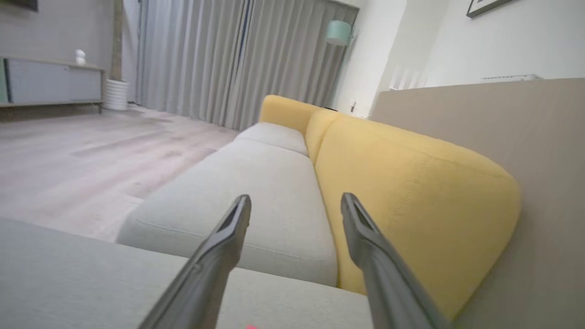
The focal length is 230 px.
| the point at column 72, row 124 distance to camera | 1.95 m |
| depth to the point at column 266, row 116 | 2.69 m |
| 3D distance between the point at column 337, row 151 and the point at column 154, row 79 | 3.53 m |
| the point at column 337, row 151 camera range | 1.03 m |
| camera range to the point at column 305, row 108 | 2.61 m |
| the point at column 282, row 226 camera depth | 0.61 m |
